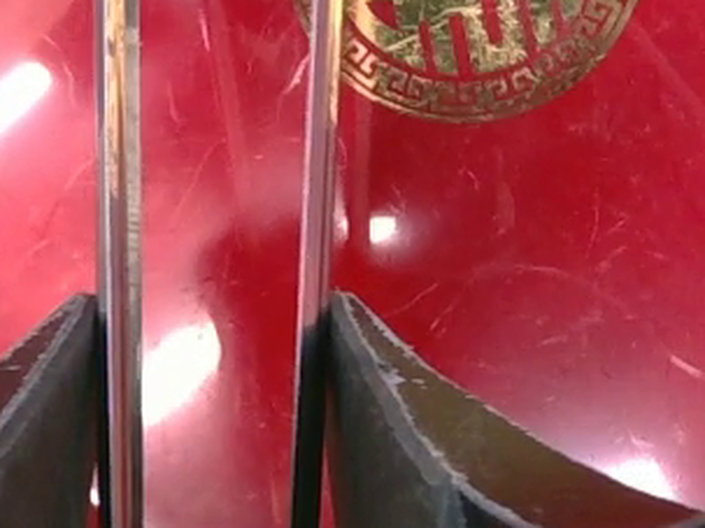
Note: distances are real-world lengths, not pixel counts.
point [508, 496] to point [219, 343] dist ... 12 cm
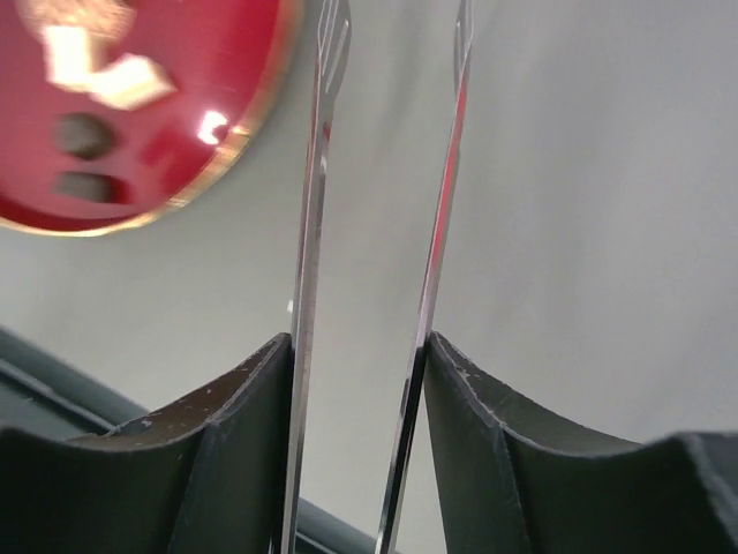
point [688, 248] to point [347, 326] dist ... 21 cm
